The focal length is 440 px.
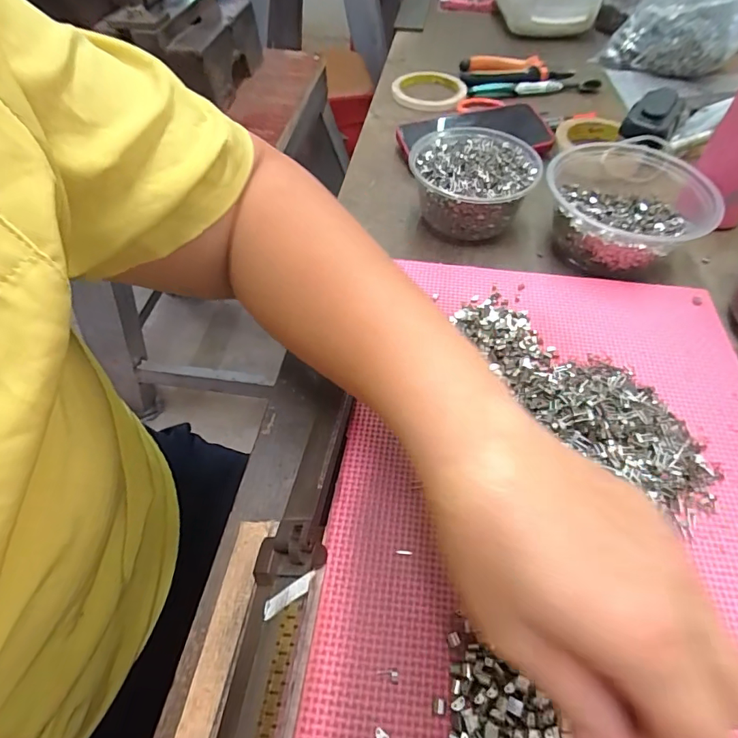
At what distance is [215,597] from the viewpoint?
0.245 meters

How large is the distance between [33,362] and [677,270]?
46.1 centimetres

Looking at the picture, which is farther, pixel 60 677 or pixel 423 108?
pixel 423 108

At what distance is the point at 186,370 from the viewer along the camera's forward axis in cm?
101.1

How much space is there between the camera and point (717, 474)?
24.9cm

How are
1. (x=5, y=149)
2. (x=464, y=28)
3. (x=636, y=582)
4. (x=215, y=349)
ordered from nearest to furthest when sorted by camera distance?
(x=636, y=582)
(x=5, y=149)
(x=464, y=28)
(x=215, y=349)

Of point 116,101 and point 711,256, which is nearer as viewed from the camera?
point 116,101

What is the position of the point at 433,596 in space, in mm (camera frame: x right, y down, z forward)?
(34, 117, 226)

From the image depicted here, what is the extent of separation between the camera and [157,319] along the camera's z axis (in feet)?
4.339

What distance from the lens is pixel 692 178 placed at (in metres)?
0.349

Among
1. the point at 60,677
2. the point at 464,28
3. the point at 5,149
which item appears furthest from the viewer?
the point at 464,28

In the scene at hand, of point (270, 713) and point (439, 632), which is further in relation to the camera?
point (439, 632)

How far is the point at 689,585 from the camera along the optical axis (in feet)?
0.413

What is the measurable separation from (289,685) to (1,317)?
0.604 feet

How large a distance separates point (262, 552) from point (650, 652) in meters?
0.179

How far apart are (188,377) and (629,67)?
0.979m

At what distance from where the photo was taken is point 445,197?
1.180ft

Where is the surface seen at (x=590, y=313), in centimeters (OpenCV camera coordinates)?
(17.3, -4.3, 32.9)

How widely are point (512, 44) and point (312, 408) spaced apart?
73.0cm

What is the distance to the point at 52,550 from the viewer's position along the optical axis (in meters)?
0.191

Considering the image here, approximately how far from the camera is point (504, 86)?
56.1 cm

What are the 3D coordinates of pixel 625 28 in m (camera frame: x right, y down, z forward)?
(0.367, -0.486, 0.595)

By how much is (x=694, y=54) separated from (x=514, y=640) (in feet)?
2.541
